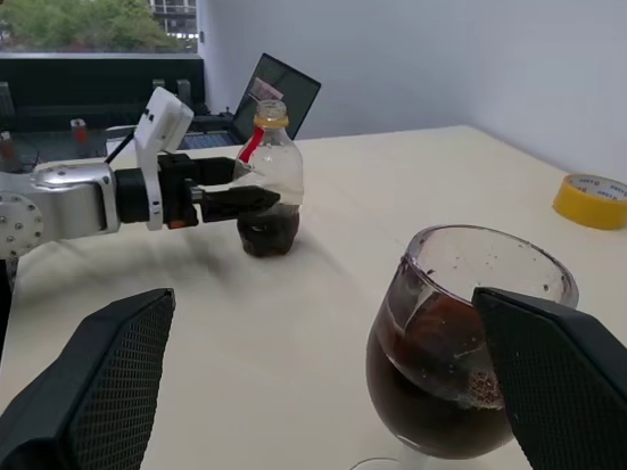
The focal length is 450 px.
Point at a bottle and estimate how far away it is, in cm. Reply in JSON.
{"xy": [270, 159], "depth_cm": 44.2}
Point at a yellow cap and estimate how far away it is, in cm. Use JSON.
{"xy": [594, 201], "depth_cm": 55.9}
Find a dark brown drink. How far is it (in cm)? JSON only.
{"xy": [432, 381], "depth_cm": 17.4}
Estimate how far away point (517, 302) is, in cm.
8.7
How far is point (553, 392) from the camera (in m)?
0.07
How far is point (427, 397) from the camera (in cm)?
17.7
